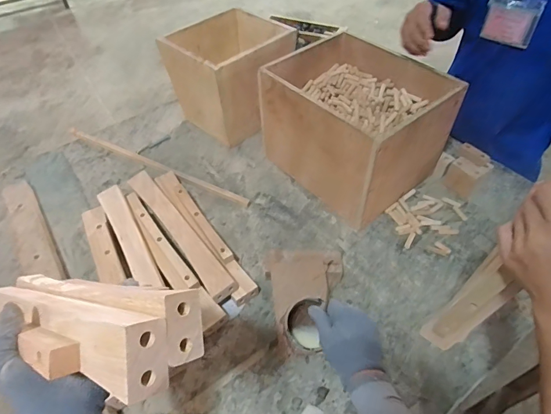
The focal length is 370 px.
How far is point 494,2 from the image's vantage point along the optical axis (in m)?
0.743

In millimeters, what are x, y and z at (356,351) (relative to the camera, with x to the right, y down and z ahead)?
(102, 180, 459)

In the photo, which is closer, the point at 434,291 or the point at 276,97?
the point at 434,291

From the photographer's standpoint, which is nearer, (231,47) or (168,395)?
(168,395)

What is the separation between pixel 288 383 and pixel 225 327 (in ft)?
0.470

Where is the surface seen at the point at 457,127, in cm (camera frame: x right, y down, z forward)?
(45.5, -19.9, 91.9)

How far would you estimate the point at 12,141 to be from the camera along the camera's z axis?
2331 mm

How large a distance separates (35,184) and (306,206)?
2.194 feet

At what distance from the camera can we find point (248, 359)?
610mm

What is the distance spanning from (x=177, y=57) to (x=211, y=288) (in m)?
0.550

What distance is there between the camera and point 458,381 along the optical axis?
576mm

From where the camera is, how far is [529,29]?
0.713 meters

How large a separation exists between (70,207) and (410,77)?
0.819 metres

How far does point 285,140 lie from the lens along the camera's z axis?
811 millimetres

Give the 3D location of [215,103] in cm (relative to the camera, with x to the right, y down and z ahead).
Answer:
(-14.3, -24.3, 86.5)

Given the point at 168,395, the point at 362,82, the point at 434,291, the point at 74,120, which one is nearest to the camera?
the point at 168,395

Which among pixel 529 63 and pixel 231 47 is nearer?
pixel 529 63

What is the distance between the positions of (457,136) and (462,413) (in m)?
0.889

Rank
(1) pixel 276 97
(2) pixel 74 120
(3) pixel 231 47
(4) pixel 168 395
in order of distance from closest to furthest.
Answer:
(4) pixel 168 395 → (1) pixel 276 97 → (3) pixel 231 47 → (2) pixel 74 120

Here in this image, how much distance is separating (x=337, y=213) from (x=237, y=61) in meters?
0.402

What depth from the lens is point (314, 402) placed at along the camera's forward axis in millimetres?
566

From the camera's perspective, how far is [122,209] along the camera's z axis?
77.2cm

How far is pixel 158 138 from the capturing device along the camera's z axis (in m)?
1.014
